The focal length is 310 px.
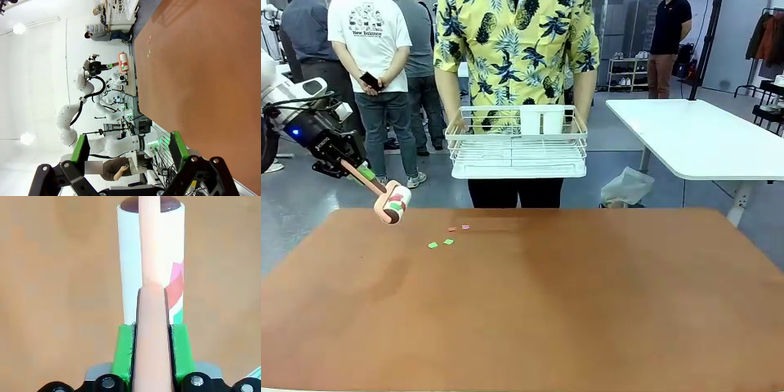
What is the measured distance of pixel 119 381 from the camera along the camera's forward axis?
11.0 centimetres

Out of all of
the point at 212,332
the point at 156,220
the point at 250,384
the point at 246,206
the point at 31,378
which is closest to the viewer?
the point at 250,384

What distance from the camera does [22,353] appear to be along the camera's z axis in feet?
1.122

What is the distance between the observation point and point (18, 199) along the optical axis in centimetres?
28.5

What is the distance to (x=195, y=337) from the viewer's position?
494 millimetres

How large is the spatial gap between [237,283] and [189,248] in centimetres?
13.9

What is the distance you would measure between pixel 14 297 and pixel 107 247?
0.119m

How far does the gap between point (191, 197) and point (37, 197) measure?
205 millimetres

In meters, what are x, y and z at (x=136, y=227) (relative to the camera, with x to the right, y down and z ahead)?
(0.003, -0.038, 0.177)

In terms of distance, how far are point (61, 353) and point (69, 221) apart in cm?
15.6

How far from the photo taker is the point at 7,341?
1.074ft

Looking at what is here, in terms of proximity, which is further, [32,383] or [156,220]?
[32,383]

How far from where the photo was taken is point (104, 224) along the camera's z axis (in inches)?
13.61

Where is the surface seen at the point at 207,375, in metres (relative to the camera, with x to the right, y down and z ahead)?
(0.028, 0.031, 0.113)

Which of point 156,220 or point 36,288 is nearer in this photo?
point 156,220

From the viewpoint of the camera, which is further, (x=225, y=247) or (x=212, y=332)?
(x=212, y=332)

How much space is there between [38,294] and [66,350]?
0.082 meters

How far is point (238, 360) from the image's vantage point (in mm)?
596

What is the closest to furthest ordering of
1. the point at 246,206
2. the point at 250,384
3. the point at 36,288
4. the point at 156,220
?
the point at 250,384 → the point at 156,220 → the point at 36,288 → the point at 246,206

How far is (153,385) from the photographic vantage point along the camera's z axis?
0.112 m

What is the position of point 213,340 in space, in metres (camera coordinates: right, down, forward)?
(0.141, 0.081, 0.524)

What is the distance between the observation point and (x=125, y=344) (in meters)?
0.135

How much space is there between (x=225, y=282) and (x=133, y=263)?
0.334 m
